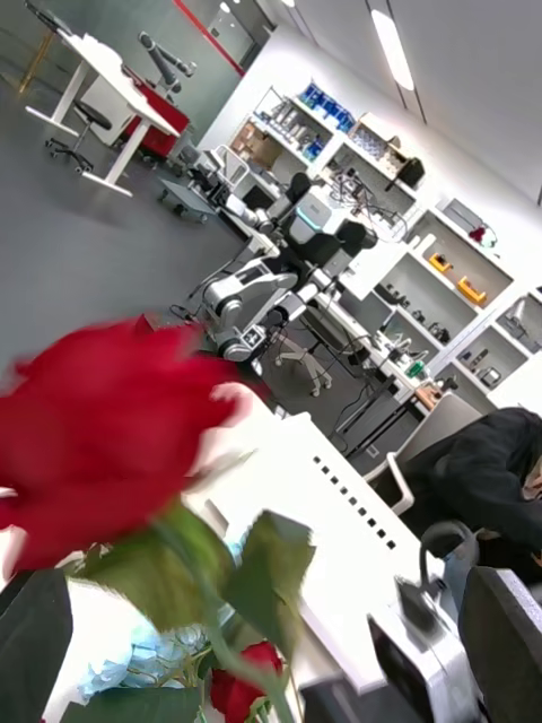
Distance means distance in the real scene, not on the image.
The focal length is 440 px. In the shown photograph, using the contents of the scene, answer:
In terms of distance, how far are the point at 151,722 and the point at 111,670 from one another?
50 millimetres

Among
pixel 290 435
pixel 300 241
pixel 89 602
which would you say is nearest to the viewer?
pixel 89 602

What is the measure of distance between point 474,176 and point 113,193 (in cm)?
413.5

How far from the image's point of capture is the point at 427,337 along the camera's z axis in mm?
5493

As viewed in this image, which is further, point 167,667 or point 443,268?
point 443,268

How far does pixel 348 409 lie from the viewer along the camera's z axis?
385.1 cm

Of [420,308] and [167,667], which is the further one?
[420,308]

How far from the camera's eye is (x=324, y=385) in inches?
155.73

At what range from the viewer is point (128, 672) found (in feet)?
1.19

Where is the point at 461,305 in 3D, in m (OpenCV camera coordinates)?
(2.345, -0.685, 5.375)

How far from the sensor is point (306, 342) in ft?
14.17

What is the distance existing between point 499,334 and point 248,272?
4169 mm

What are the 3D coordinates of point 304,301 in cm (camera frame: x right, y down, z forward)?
(17.3, -29.4, 214.6)

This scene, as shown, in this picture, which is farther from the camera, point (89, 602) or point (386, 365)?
point (386, 365)

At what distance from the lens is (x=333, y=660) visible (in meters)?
0.60

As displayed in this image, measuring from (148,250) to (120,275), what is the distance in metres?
0.81

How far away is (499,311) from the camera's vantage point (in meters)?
5.19

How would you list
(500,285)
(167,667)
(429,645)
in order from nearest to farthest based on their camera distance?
(429,645)
(167,667)
(500,285)

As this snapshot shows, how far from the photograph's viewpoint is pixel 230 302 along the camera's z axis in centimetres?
210.4

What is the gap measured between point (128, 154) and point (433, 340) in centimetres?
398.5

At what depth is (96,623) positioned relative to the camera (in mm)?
432

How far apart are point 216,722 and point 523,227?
585.6 centimetres

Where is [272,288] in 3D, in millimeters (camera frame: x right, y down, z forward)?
(21, -365, 2213)
